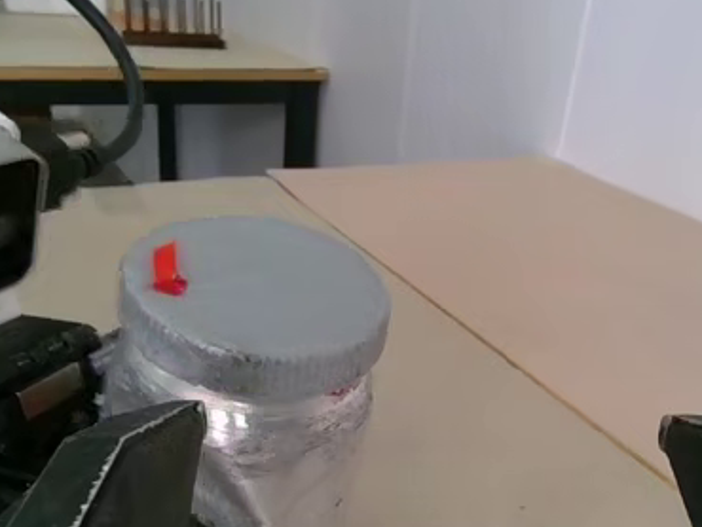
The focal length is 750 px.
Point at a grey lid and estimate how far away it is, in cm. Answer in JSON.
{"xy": [281, 313], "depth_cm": 15.3}
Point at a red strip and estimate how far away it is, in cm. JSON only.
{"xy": [167, 277], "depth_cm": 16.2}
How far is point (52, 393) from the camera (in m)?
0.185
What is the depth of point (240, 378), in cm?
14.3
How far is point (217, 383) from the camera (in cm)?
14.5
